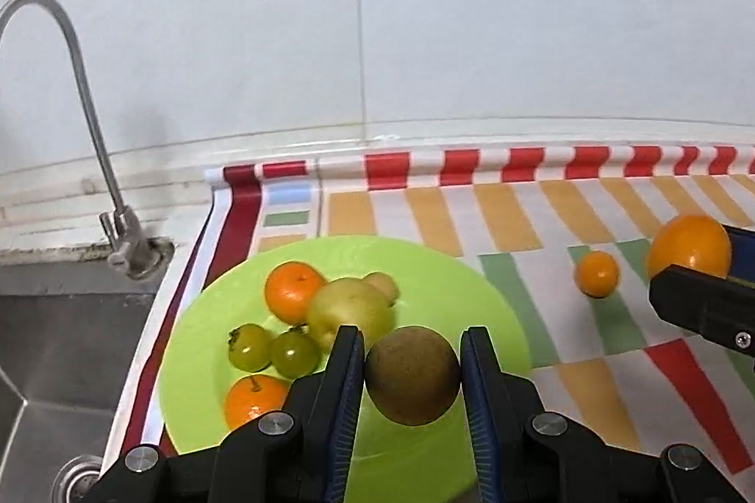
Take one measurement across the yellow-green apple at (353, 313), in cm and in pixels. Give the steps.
Physical size ≈ 5.0 cm
Opposite edges: (306, 313), (392, 313)
Size in pixels = 392 - 306 = 86 px
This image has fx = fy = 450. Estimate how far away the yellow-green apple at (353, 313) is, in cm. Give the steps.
Distance = focal length × physical size / size in pixels = 450 × 5.0 / 86 = 26.2 cm
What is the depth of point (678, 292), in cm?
12.2
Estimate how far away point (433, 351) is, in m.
0.115
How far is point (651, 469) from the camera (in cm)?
6.6
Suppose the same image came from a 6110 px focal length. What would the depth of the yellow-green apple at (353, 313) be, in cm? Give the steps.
Distance = focal length × physical size / size in pixels = 6110 × 5.0 / 86 = 355.2 cm
